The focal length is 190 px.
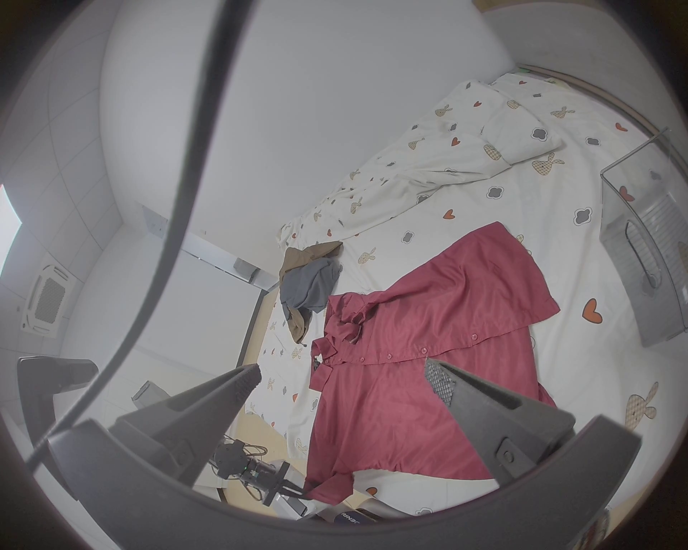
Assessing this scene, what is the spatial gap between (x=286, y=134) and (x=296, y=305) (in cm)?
100.3

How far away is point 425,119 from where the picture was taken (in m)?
0.672

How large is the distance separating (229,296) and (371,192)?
10.401 feet

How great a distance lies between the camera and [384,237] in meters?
0.661

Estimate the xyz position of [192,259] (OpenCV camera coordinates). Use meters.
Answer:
(-2.664, -0.286, 2.702)

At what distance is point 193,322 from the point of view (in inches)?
95.59

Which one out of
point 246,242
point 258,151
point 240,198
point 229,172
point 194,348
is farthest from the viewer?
point 194,348

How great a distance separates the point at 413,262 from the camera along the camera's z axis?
1.640 ft

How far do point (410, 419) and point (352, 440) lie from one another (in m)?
0.139

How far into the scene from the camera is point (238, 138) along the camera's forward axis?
955mm

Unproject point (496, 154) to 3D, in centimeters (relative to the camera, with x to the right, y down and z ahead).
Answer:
(38.7, -30.6, 33.4)

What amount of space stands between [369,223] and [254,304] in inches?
121.53

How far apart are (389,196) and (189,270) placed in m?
3.447

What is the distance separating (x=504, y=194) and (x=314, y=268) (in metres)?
0.680

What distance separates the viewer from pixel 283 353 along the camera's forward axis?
86.2 centimetres

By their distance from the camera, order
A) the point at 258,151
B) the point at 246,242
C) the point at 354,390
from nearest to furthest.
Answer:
1. the point at 354,390
2. the point at 258,151
3. the point at 246,242

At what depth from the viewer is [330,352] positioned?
0.566 meters

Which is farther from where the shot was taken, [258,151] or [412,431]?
[258,151]

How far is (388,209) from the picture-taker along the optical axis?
67.1 centimetres

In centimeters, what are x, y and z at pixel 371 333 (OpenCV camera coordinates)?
(7.4, 15.6, 48.4)

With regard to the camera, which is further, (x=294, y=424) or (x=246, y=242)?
(x=246, y=242)

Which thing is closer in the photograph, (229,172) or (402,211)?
(402,211)

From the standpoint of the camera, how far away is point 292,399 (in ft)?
2.042
